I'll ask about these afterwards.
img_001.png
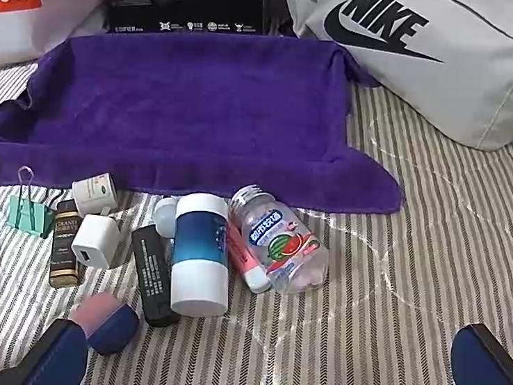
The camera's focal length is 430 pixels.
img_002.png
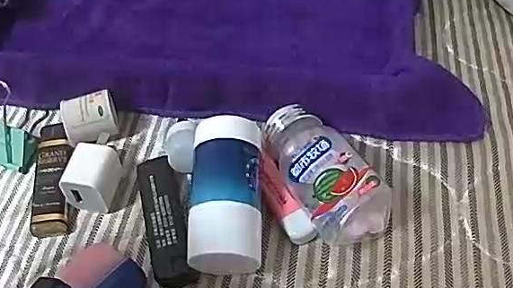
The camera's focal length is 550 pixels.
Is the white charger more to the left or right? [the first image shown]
Left

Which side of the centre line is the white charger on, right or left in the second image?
Left

